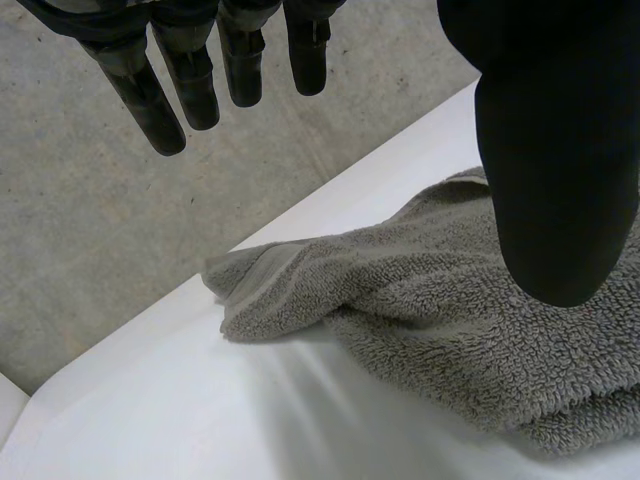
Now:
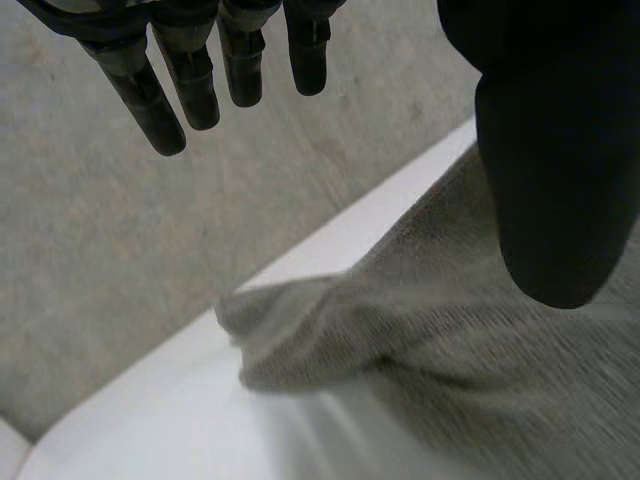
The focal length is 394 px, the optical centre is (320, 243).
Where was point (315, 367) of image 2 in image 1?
[287, 317]
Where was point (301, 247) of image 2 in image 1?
[286, 215]
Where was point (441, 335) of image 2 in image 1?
[392, 282]
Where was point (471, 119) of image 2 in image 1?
[458, 94]
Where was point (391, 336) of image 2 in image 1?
[351, 285]
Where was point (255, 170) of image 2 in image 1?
[242, 139]
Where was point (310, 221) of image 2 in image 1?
[296, 190]
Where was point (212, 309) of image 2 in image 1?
[199, 272]
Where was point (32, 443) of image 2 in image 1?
[28, 395]
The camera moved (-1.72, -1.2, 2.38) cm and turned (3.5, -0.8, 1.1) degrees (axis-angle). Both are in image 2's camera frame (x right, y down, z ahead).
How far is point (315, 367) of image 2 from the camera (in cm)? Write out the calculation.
Same point in image 1: (287, 317)
Lens distortion: small
Without the rotation = (287, 317) rotated by (-3.5, 0.8, -1.1) degrees = (294, 343)
Disparity in y = 343 − 367 = -24 px
Pixels from centre = 343 − 243 = 100 px
Depth = (focal length × move down − pixels from centre × move ahead) ÷ disparity = (394 × (-1.2) − 100 × 2.38) ÷ (-24) = (-472.8 − 238) ÷ (-24) = -710.8 ÷ (-24) = 29.6 cm
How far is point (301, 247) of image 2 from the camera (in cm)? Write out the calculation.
Same point in image 1: (286, 215)
Lens distortion: small
Without the rotation = (286, 215) rotated by (-3.5, 0.8, -1.1) degrees = (291, 240)
Disparity in x = 291 − 301 = -10 px
Pixels from centre = 291 − 320 = -29 px
Depth = (focal length × move right − pixels from centre × move ahead) ÷ disparity = (394 × (-1.72) − (-29) × 2.38) ÷ (-10) = (-677.68 − (-69.02)) ÷ (-10) = -608.66 ÷ (-10) = 60.9 cm
